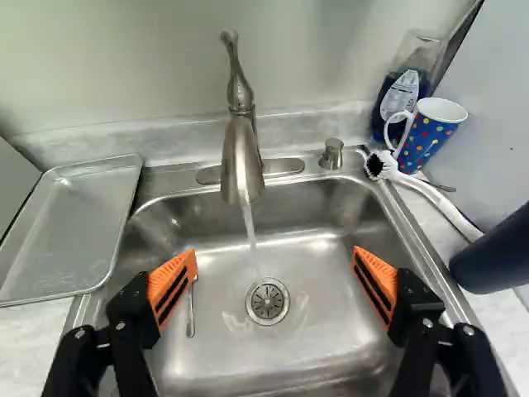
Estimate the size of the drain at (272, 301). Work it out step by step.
Real size ≈ 11.3 cm
Edges: (245, 301), (288, 301)
Apparent size = 288 - 245 = 43 px
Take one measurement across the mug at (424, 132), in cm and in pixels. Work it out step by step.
Real size ≈ 10.4 cm
Edges: (402, 112), (440, 147)
Apparent size = √((440 - 402)² + (147 - 112)²) = 52 px
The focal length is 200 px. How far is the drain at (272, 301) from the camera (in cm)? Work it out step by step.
Distance from the camera = focal length · real size / apparent size = 200 · 11.3 / 43 = 52.6 cm
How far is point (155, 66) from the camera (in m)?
0.370
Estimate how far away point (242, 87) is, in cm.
32.5
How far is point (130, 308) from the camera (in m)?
0.108
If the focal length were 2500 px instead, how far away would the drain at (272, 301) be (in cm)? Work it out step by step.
Distance from the camera = focal length · real size / apparent size = 2500 · 11.3 / 43 = 657.0 cm
